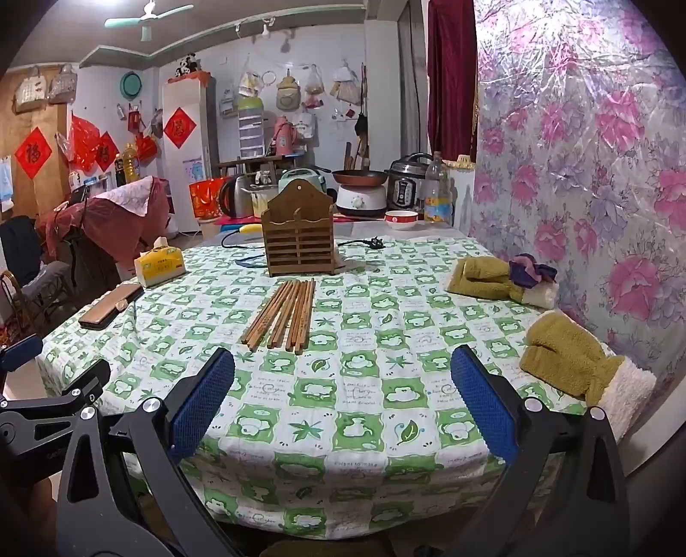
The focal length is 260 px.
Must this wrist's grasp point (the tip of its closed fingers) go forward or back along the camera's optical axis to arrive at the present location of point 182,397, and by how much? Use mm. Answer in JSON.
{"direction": "back", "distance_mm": 59}

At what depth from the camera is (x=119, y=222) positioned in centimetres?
127.7

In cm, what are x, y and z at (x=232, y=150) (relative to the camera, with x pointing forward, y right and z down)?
(243.5, -119.2, -133.8)

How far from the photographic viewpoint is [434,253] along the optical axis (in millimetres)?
660

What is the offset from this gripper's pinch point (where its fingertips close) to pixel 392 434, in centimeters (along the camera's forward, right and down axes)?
(6.9, 4.2, 10.4)

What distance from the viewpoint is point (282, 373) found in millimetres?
275

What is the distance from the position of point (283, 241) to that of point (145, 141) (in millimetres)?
3035

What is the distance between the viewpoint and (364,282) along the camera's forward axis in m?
0.506

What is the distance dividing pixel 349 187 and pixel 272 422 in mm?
1017

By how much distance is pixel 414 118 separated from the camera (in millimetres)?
2169

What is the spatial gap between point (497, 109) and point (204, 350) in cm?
90.6

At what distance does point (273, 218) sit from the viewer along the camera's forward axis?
560 mm

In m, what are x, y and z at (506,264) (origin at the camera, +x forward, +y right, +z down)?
(0.404, 0.289, -0.018)

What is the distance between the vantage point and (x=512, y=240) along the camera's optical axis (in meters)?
0.644

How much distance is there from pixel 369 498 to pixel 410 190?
1071 mm

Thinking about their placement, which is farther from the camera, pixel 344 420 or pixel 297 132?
pixel 297 132

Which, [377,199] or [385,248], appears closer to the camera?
[385,248]

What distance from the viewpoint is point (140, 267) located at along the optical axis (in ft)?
1.575

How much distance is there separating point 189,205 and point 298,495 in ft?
9.592

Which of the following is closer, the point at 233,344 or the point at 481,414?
the point at 481,414

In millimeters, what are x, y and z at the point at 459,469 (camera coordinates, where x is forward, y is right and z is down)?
(166, 101, 170)

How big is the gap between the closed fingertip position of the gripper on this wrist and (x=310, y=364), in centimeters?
18.1

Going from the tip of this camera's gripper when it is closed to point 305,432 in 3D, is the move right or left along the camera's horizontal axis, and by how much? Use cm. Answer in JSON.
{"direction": "left", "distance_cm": 3.5}

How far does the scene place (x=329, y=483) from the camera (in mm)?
175

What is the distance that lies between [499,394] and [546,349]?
25.3cm

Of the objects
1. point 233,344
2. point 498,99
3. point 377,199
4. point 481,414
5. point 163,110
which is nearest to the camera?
point 481,414

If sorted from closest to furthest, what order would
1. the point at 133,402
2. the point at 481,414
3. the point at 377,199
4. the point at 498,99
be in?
the point at 481,414, the point at 133,402, the point at 498,99, the point at 377,199
